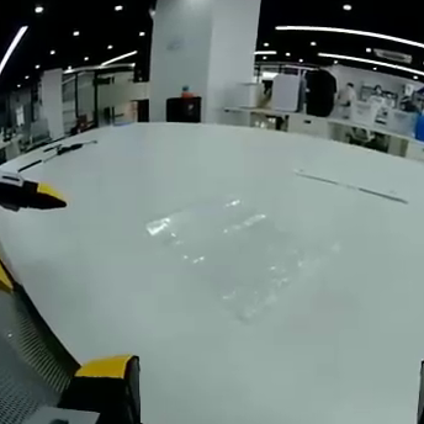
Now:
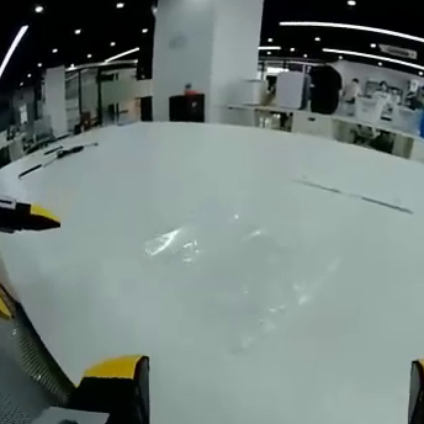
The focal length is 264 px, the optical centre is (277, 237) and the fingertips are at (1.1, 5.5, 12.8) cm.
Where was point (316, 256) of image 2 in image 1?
[315, 240]
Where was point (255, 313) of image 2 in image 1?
[255, 291]
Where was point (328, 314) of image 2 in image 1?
[329, 292]
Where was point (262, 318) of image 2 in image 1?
[263, 295]
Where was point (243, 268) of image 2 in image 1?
[242, 249]
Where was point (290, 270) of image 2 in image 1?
[289, 253]
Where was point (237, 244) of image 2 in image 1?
[236, 228]
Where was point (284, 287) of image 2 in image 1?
[284, 268]
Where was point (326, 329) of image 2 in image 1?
[327, 306]
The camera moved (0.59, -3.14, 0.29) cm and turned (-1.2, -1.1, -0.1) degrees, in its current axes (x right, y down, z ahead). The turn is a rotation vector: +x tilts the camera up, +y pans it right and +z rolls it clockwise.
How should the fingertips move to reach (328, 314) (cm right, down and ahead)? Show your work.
In image 1: (329, 292)
Lens distortion: too large to triangulate
Estimated depth ≈ 28.2 cm
Right of the camera ≈ 5.7 cm
Down from the camera ≈ 8.6 cm
From the fingertips = (right, down, depth) - fingertips = (5.7, 8.6, 28.2) - (1.1, 5.5, 12.8) = (4.6, 3.1, 15.4) cm
Between the fingers? no
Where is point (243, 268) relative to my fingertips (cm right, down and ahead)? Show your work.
In image 1: (242, 249)
Lens distortion: small
Without the rotation = (242, 249) rotated by (1.2, 1.1, 0.1) degrees = (247, 243)
Shift in y = 243 - 268 = -25 px
Pixels from centre = 243 - 237 = 6 px
Depth = (focal length · move down - pixels from centre · move ahead) / shift = (264 · (-3.14) - 6 · 0.29) / (-25) = (-828.96 - 1.74) / (-25) = -830.7 / (-25) = 33.2 cm
Right of the camera = (x - centre x) · depth / focal length = (243 - 277) · 33.2 / 264 = -4.3 cm
Down from the camera = (y - centre y) · depth / focal length = (268 - 237) · 33.2 / 264 = 3.9 cm
From the fingertips = (right, down, depth) - fingertips = (-4.3, 3.9, 33.2) - (1.1, 5.5, 12.8) = (-5.4, -1.6, 20.4) cm
Between the fingers? no
